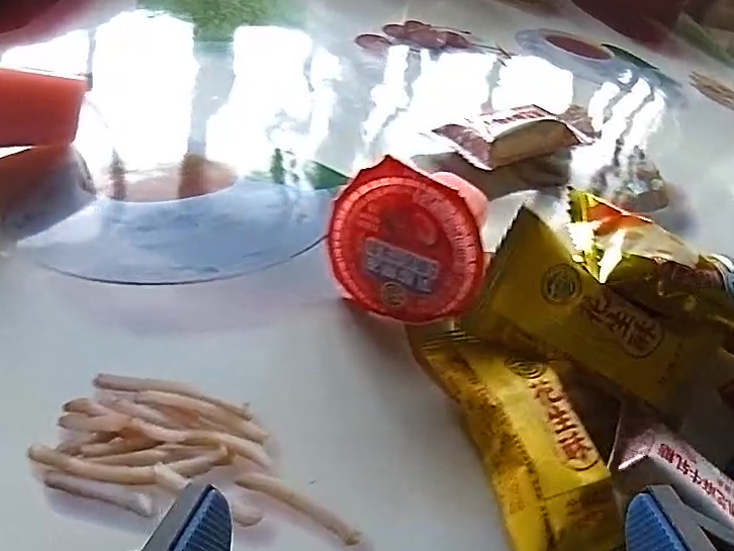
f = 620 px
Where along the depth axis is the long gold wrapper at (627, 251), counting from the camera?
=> 6.7 in
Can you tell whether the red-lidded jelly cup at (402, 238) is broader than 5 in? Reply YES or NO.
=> NO
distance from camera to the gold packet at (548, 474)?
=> 5.8 in
